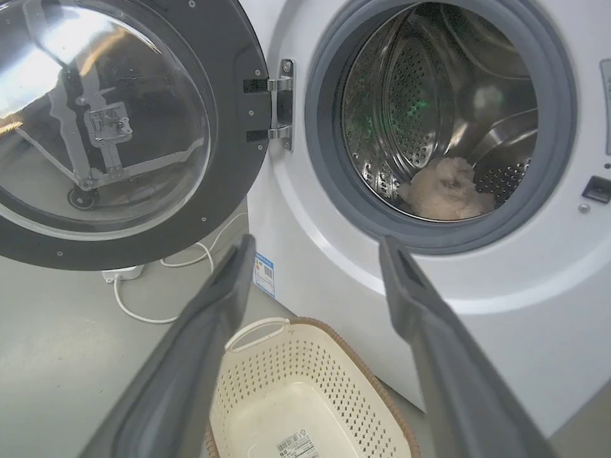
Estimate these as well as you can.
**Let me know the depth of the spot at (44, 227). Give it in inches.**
15.5

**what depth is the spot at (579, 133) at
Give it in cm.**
27.6

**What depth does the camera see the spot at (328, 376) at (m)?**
0.572

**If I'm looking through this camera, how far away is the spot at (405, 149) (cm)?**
79.5

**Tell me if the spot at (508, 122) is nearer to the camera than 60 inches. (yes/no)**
yes

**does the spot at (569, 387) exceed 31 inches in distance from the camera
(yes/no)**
no

